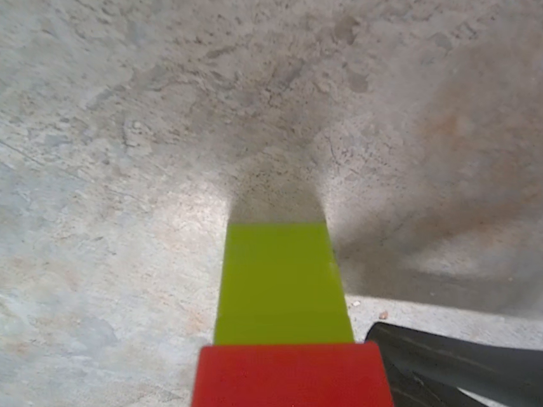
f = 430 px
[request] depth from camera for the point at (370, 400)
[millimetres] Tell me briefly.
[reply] 68 millimeters, roughly.
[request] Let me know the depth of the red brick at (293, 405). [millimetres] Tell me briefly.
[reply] Somewhere near 67 millimeters.
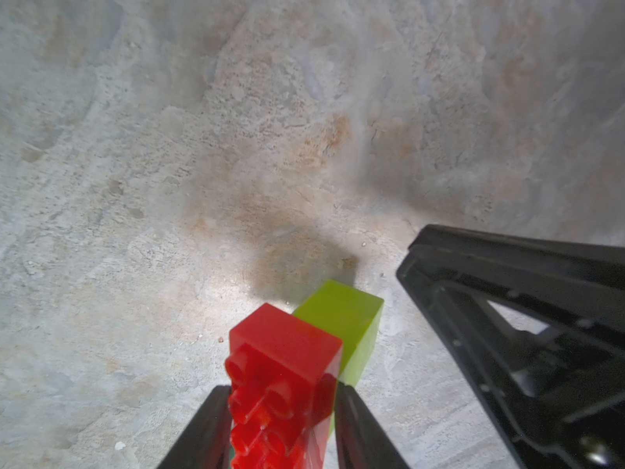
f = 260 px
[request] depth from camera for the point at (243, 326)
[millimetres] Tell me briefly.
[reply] 84 millimeters, roughly.
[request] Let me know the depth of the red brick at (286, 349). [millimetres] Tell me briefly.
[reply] Somewhere near 78 millimeters.
